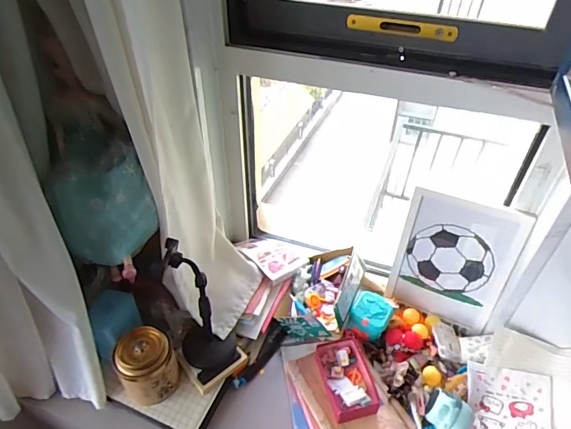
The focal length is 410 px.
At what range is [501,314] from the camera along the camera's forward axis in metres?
0.877

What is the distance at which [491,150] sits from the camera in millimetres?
2146

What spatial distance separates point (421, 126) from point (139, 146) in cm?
186.1

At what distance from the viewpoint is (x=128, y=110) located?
646 millimetres

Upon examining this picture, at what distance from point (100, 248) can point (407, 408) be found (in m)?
0.663

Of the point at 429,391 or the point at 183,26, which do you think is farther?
the point at 429,391

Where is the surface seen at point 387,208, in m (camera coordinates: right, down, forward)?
(0.615, -0.035, 2.452)

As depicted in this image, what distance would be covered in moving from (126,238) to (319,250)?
1.731 feet

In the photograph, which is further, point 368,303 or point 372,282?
point 372,282

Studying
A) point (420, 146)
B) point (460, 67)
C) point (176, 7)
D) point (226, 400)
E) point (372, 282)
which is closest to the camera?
point (176, 7)

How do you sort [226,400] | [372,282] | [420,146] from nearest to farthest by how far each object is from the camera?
[226,400]
[372,282]
[420,146]

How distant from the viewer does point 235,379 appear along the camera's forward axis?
2.783 ft

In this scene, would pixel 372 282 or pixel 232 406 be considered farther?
pixel 372 282

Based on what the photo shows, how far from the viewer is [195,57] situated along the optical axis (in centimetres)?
74.1

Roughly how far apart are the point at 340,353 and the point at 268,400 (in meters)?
0.189

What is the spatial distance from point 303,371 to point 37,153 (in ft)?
2.127

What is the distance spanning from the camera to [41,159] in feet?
2.220

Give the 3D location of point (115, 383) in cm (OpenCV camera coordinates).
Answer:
(-33.9, 33.5, 80.8)

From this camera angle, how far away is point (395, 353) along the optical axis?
886 millimetres

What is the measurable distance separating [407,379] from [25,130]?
2.656ft

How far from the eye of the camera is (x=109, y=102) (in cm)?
72.7

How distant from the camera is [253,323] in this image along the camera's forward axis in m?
0.892

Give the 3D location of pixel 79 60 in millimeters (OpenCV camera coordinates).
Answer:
(-356, -265, 701)
